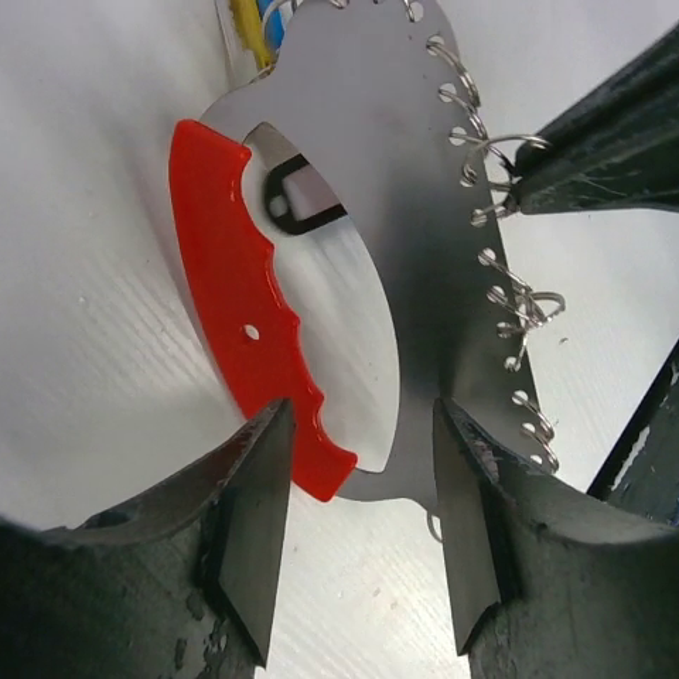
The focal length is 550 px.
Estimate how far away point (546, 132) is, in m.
0.119
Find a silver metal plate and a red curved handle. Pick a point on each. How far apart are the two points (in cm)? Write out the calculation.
Silver metal plate: at (350, 95), depth: about 13.2 cm
Red curved handle: at (249, 321), depth: about 15.5 cm
Difference in the image plane: about 6.1 cm
Depth difference = 15.5 - 13.2 = 2.3 cm
Distance = sqrt(difference in the image plane^2 + depth difference^2) = sqrt(6.1^2 + 2.3^2) = 6.5 cm
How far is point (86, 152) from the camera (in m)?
0.146
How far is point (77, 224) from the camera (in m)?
0.145
